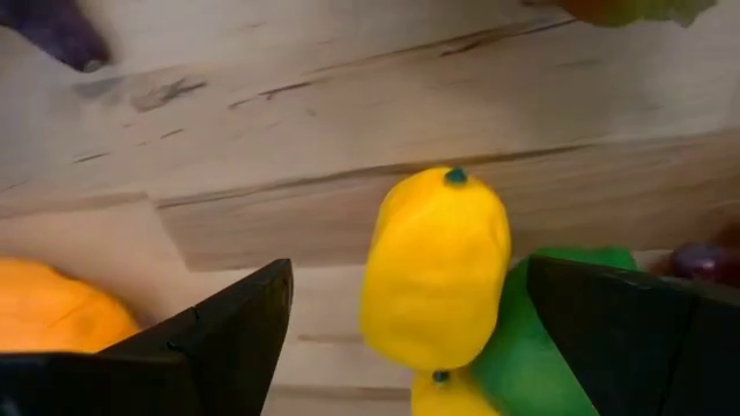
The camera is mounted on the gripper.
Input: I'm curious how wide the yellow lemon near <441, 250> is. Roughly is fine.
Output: around 0.04 meters
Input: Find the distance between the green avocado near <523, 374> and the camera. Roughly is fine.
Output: around 0.11 meters
